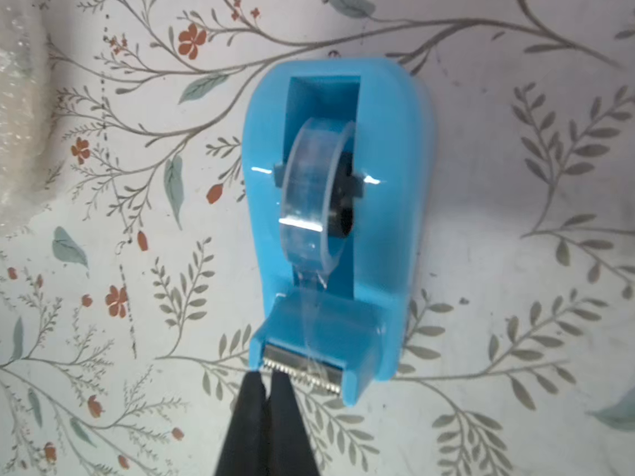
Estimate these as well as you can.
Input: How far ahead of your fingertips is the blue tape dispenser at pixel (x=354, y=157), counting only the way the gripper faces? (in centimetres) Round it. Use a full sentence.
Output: The approach-axis offset between the TCP and the blue tape dispenser at pixel (x=354, y=157) is 3 centimetres.
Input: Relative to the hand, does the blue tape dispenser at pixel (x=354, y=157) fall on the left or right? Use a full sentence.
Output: With the gripper as reference, the blue tape dispenser at pixel (x=354, y=157) sits to the right.
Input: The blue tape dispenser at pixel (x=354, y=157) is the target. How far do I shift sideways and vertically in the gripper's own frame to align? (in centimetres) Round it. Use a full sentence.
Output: In the gripper frame, pointing the fingers straight at the blue tape dispenser at pixel (x=354, y=157) calls for a shift of 2 centimetres right and 5 centimetres up.
